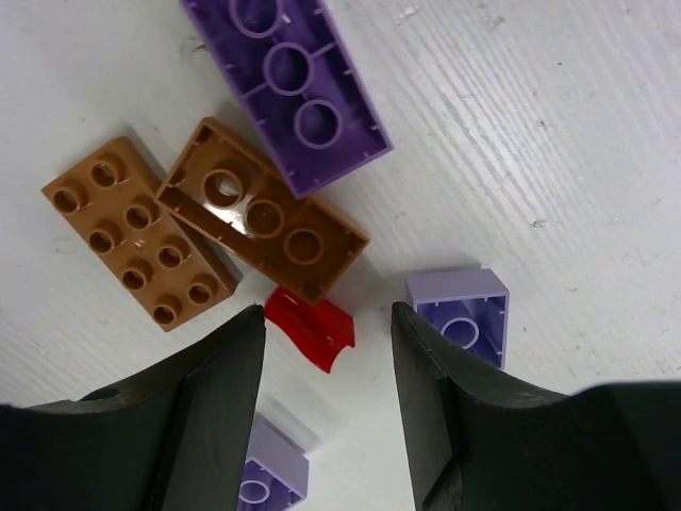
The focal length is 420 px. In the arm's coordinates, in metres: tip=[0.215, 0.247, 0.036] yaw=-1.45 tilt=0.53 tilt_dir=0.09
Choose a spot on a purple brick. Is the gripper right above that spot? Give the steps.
Purple brick: pixel (285, 86)
Going straight down, the gripper lands at: (328, 306)
Error right in the image ≈ -0.009 m
Error up in the image ≈ 0.075 m
Image right, in the arm's axes = (cos(yaw), sin(yaw)) = (cos(-1.45), sin(-1.45)) = (0.121, -0.993)
Image up, in the arm's axes = (-sin(yaw), cos(yaw)) = (0.993, 0.121)
Move = error right × image right + error up × image up = -0.009 × (0.121, -0.993) + 0.075 × (0.993, 0.121) = (0.073, 0.018) m
Goal = tip + move = (0.215, 0.247) + (0.073, 0.018) = (0.288, 0.265) m
Length of the move = √(0.073² + 0.018²) = 0.075 m
Lined up (within 0.02 m)? 0.075 ≥ 0.02, so no
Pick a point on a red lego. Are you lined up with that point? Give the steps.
Red lego: pixel (310, 331)
Going straight down, the gripper lands at: (328, 306)
Error right in the image ≈ -0.006 m
Error up in the image ≈ -0.007 m
Image right, in the arm's axes = (cos(yaw), sin(yaw)) = (cos(-1.45), sin(-1.45)) = (0.121, -0.993)
Image up, in the arm's axes = (-sin(yaw), cos(yaw)) = (0.993, 0.121)
Move = error right × image right + error up × image up = -0.006 × (0.121, -0.993) + (-0.007) × (0.993, 0.121) = (-0.008, 0.005) m
Goal = tip + move = (0.215, 0.247) + (-0.008, 0.005) = (0.207, 0.252) m
Length of the move = √((-0.008)² + 0.005²) = 0.009 m
Lined up (within 0.02 m)? 0.009 < 0.02, so yes
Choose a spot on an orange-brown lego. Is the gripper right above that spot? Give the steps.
Orange-brown lego: pixel (261, 208)
Going straight down, the gripper lands at: (328, 306)
Error right in the image ≈ -0.020 m
Error up in the image ≈ 0.039 m
Image right, in the arm's axes = (cos(yaw), sin(yaw)) = (cos(-1.45), sin(-1.45)) = (0.121, -0.993)
Image up, in the arm's axes = (-sin(yaw), cos(yaw)) = (0.993, 0.121)
Move = error right × image right + error up × image up = -0.020 × (0.121, -0.993) + 0.039 × (0.993, 0.121) = (0.036, 0.025) m
Goal = tip + move = (0.215, 0.247) + (0.036, 0.025) = (0.251, 0.272) m
Length of the move = √(0.036² + 0.025²) = 0.044 m
Lined up (within 0.02 m)? 0.044 ≥ 0.02, so no
